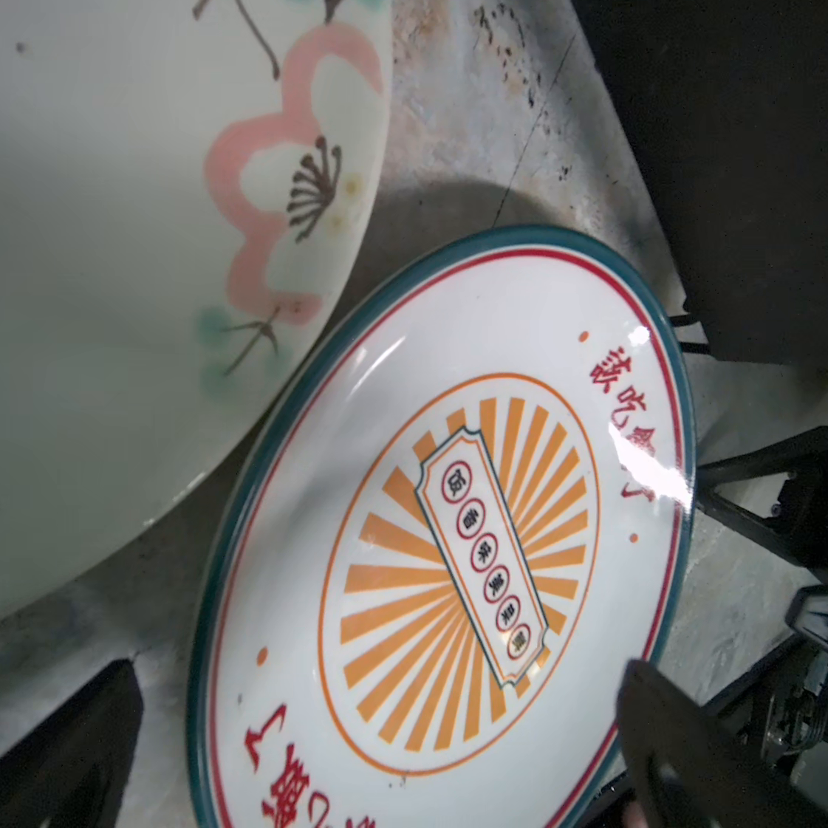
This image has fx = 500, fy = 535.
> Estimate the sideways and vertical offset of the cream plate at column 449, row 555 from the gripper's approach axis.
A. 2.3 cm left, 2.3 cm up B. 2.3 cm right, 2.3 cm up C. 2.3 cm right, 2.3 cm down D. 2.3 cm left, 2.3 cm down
C
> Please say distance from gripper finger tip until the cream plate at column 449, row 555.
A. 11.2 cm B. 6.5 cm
B
